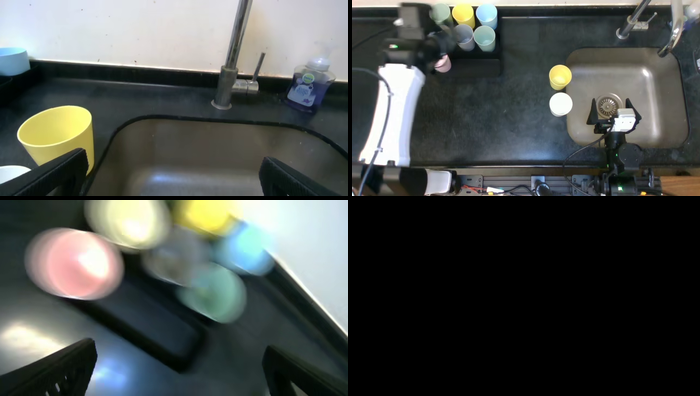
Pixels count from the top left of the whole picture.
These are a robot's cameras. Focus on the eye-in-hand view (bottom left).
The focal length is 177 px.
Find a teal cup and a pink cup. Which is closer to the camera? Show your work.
Teal cup: at (214, 293), depth ≈ 25.6 cm
Pink cup: at (76, 262), depth ≈ 19.4 cm
Depths: 19.4 < 25.6
Answer: pink cup
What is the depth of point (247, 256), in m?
0.27
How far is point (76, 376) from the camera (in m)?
0.09
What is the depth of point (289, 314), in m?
0.40
